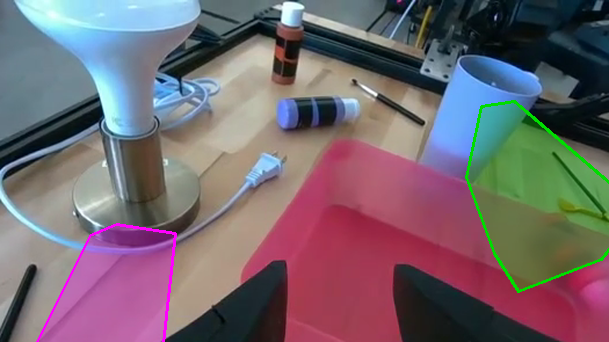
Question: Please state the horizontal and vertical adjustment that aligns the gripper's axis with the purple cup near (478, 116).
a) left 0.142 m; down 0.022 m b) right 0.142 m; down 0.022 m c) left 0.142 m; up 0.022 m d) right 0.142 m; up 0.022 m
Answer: d) right 0.142 m; up 0.022 m

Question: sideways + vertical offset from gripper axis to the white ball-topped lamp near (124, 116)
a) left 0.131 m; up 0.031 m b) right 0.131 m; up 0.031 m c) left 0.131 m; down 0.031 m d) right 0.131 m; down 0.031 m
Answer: a) left 0.131 m; up 0.031 m

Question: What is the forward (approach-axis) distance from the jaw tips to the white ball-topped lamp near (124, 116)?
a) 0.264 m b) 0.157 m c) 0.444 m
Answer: b) 0.157 m

